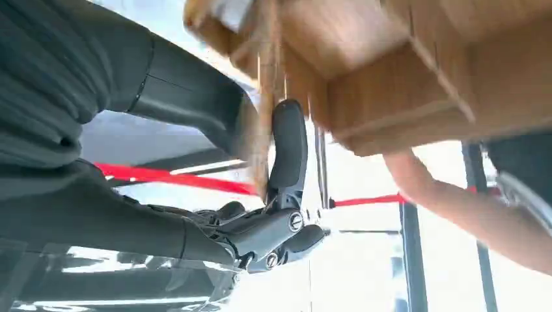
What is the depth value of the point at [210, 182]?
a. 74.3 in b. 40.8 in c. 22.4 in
b
